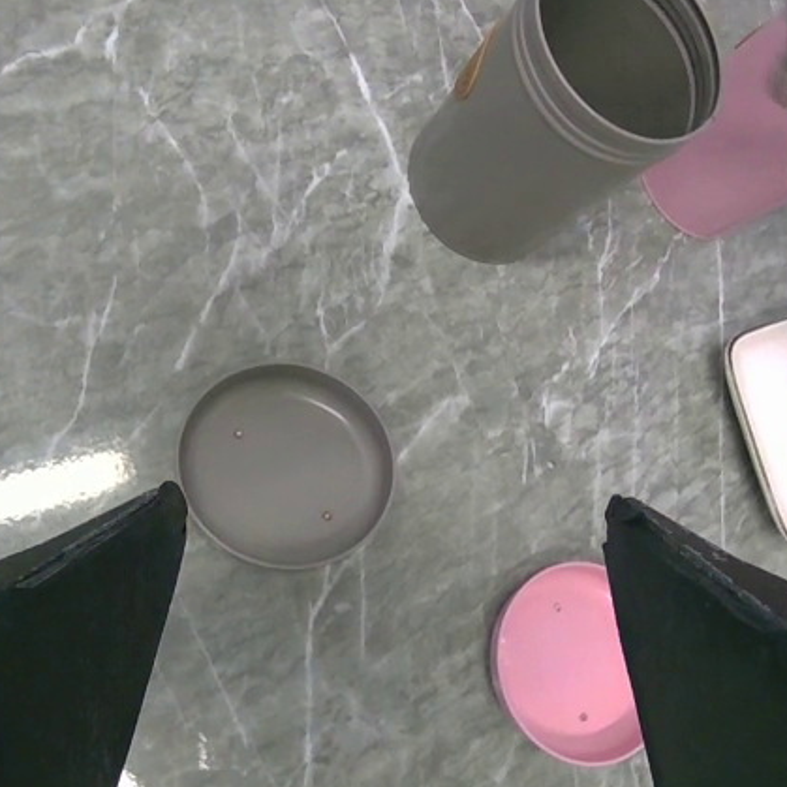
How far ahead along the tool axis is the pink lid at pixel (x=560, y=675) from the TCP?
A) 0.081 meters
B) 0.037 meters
A
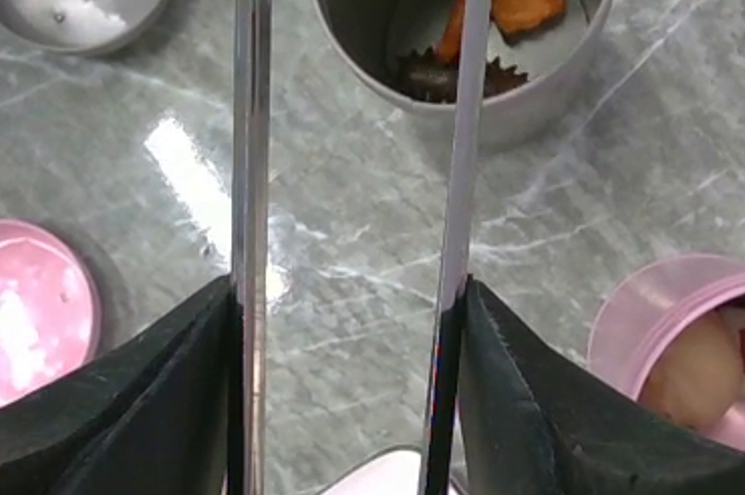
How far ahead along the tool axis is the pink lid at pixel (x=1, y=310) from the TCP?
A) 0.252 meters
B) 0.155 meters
B
